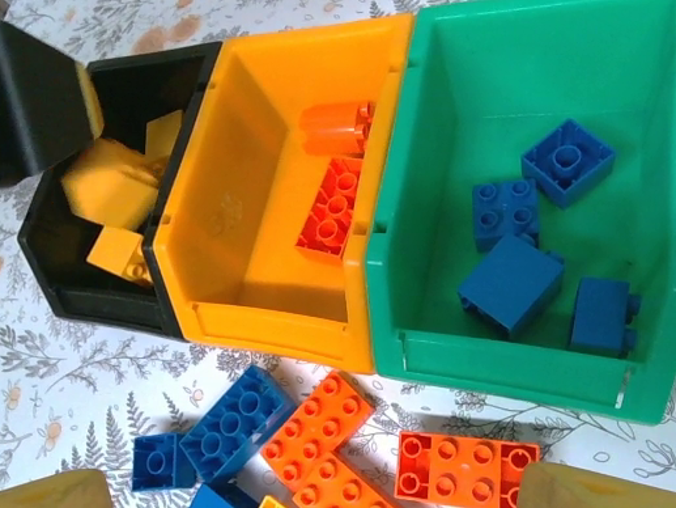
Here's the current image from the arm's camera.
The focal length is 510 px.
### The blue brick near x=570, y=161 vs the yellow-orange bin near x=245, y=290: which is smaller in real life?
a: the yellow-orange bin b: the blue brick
b

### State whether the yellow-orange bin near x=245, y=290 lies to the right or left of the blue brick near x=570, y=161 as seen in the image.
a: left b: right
a

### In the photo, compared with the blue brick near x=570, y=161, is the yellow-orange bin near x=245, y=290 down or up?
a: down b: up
a

